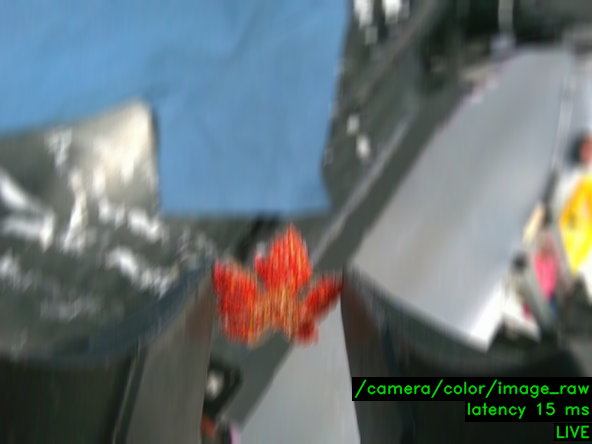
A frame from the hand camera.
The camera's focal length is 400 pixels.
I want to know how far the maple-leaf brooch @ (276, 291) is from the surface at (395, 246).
About 42.5 cm, straight-line.
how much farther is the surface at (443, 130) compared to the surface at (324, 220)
The gap is 9.4 cm.
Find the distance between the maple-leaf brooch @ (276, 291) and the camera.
Approximately 13.2 cm.
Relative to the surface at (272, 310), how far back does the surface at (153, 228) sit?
Approximately 19.5 cm.
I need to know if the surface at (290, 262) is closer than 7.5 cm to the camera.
no
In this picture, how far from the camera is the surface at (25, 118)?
The camera is 25.2 cm from the surface at (25, 118).
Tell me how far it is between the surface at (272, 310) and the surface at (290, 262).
Just about 1.7 cm.
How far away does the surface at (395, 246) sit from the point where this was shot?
Close to 53.4 cm.
